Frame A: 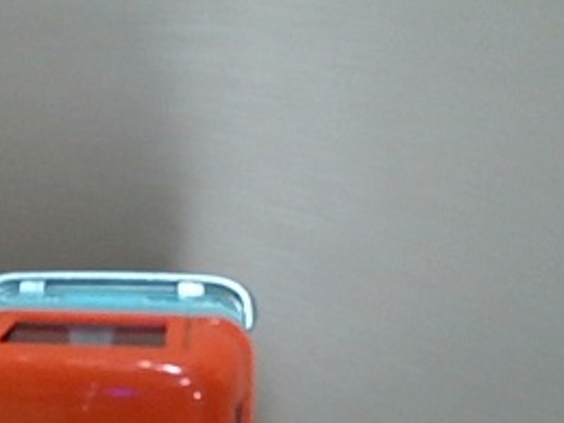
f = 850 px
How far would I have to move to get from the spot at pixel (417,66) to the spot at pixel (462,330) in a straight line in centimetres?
6.5 cm or so.

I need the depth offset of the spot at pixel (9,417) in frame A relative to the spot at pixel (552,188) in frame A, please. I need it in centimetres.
Looks like -11.0 cm.

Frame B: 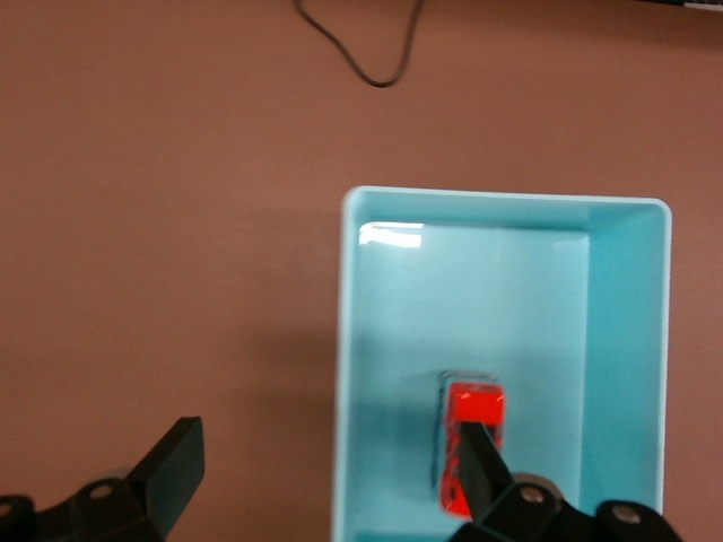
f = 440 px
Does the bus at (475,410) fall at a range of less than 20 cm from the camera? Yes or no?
No.

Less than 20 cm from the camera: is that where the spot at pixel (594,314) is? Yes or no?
No.

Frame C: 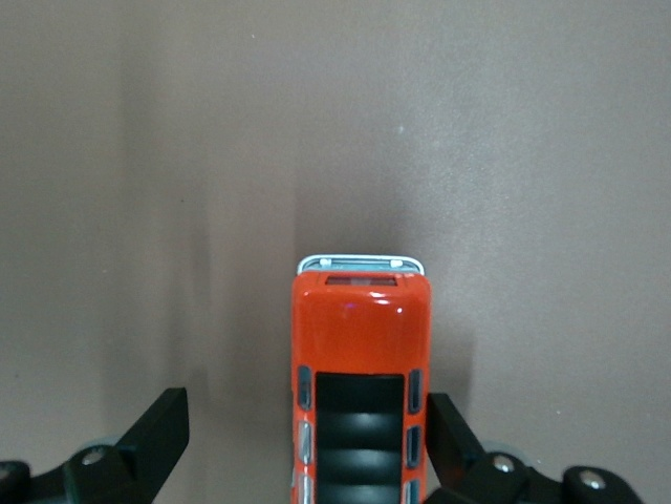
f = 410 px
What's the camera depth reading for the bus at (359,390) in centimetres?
That's 13.2 cm.

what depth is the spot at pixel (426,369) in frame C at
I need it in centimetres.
13.6 cm, roughly.

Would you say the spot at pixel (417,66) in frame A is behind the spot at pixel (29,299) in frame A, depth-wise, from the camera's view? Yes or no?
Yes.

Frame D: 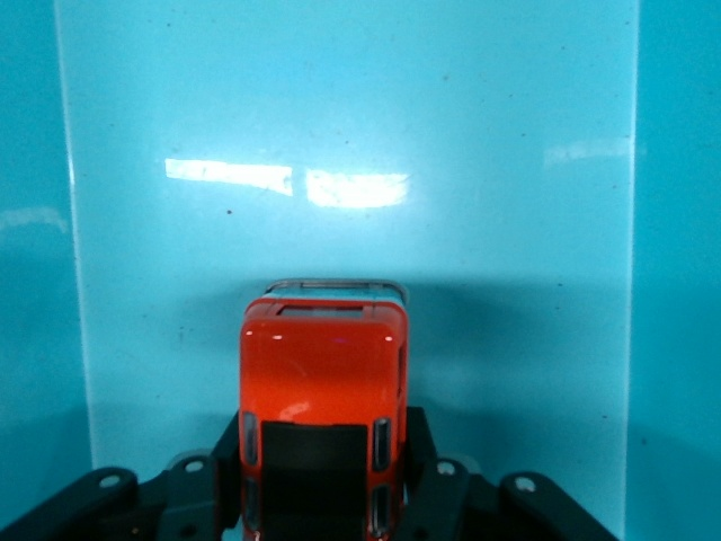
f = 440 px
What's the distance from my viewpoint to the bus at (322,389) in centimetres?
It's about 11.5 cm away.

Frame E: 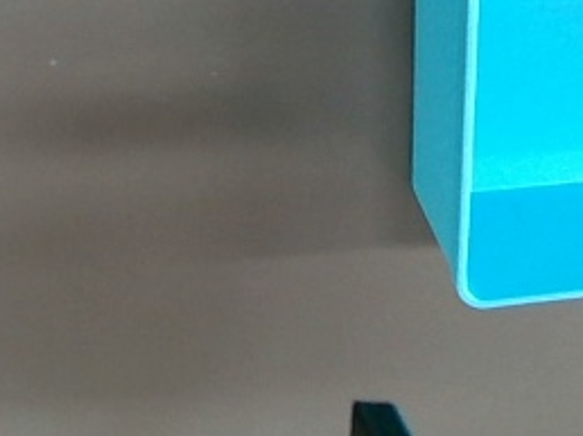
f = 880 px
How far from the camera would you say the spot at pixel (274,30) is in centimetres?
The camera is 46.3 cm from the spot at pixel (274,30).

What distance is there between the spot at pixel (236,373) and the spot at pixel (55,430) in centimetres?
11.9 cm

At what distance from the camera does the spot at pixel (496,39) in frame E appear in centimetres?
It's 48.8 cm away.

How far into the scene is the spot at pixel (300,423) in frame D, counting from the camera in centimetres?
It's 11.5 cm away.

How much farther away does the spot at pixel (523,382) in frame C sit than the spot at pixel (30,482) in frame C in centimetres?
6.8 cm, approximately.

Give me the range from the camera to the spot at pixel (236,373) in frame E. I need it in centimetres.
Looks like 55.5 cm.

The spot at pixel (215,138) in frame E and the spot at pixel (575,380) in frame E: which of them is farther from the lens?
The spot at pixel (575,380) in frame E, it's more distant.

